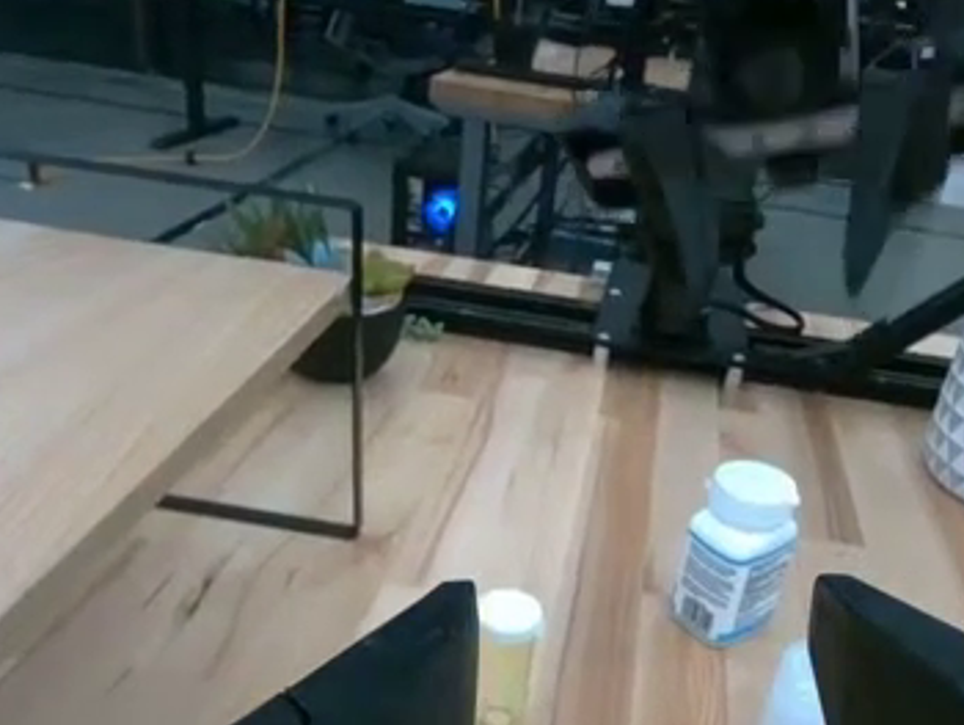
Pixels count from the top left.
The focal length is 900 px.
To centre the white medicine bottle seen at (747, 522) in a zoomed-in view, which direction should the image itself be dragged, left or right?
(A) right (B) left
B
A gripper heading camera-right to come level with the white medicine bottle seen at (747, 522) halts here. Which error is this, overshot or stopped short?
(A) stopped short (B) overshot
A
